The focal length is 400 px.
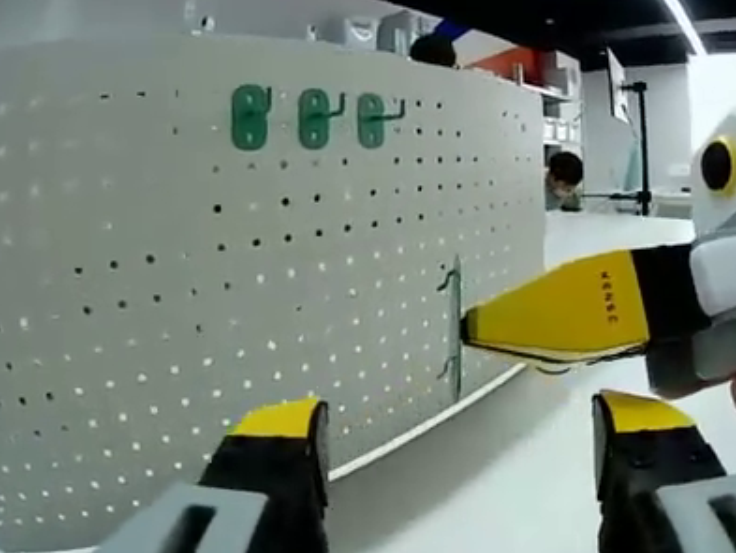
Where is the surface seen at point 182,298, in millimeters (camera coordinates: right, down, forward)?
(-126, 19, 248)

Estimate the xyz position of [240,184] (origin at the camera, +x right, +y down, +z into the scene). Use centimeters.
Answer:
(-8.8, -5.8, 25.6)

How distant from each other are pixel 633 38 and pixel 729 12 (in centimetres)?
144.5

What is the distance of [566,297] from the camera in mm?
92

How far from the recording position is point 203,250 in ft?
0.822

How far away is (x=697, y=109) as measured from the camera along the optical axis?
11.874ft

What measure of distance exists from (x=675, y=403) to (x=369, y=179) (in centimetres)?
42.6

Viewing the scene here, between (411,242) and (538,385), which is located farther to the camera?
(538,385)

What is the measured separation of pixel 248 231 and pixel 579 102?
499.1 cm

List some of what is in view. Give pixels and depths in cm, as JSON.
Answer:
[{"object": "white pegboard", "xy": [206, 265], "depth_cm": 25.4}]

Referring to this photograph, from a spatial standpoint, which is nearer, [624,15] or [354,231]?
[354,231]

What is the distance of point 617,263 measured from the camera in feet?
0.287

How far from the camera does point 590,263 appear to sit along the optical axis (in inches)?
3.57

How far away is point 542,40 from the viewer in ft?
12.780

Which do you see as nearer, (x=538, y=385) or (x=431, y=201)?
(x=431, y=201)

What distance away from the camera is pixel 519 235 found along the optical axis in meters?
0.451

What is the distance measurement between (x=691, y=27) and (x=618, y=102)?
114.12 inches

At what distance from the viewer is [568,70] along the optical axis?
12.473 ft
